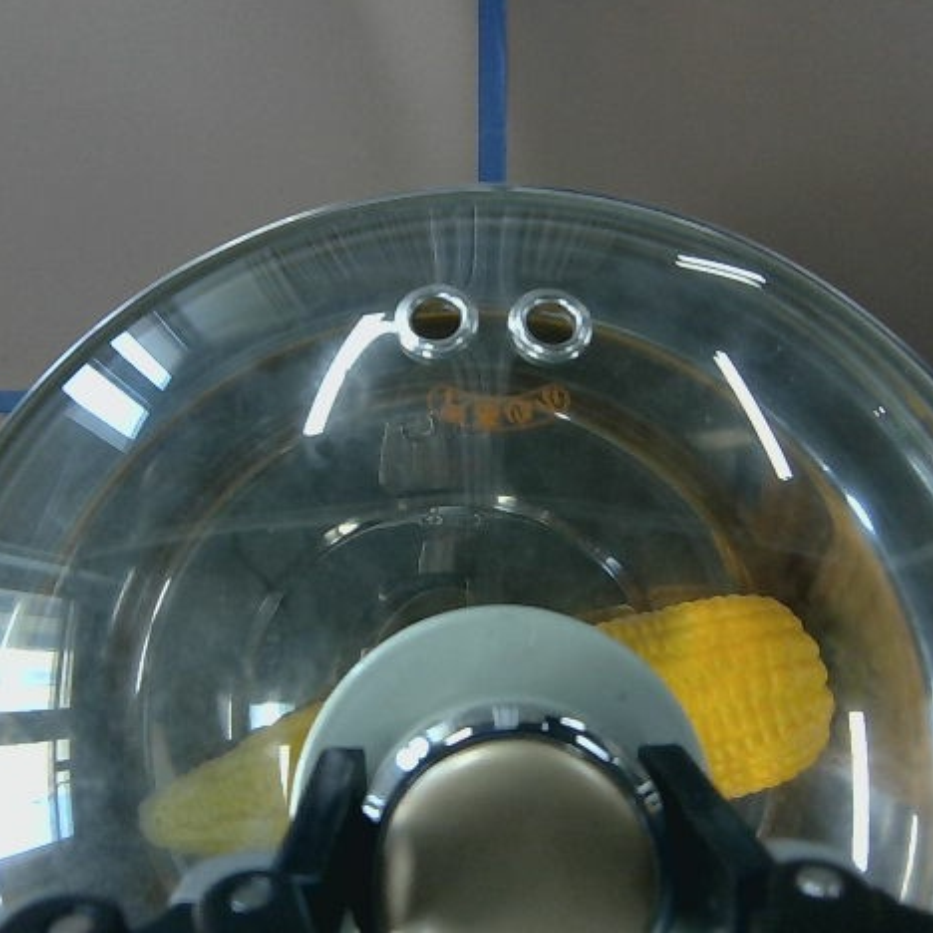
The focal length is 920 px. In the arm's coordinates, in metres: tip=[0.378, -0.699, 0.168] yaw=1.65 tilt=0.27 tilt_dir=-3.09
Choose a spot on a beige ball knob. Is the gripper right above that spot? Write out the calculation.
Beige ball knob: pixel (507, 824)
Where the gripper would land: (501, 794)
Gap right in the picture ≈ -0.002 m
Gap up in the picture ≈ 0.002 m
Picture right, in the arm's axes = (cos(yaw), sin(yaw)) = (cos(1.65), sin(1.65)) = (-0.079, 0.997)
Picture up, in the arm's axes = (-sin(yaw), cos(yaw)) = (-0.997, -0.079)
Move = gap right × picture right + gap up × picture up = -0.002 × (-0.079, 0.997) + 0.002 × (-0.997, -0.079) = (-0.002, -0.002) m
Goal = tip + move = (0.378, -0.699) + (-0.002, -0.002) = (0.376, -0.701) m
Length of the move = √((-0.002)² + (-0.002)²) = 0.003 m
Lined up (within 0.02 m)? 0.003 < 0.02, so yes
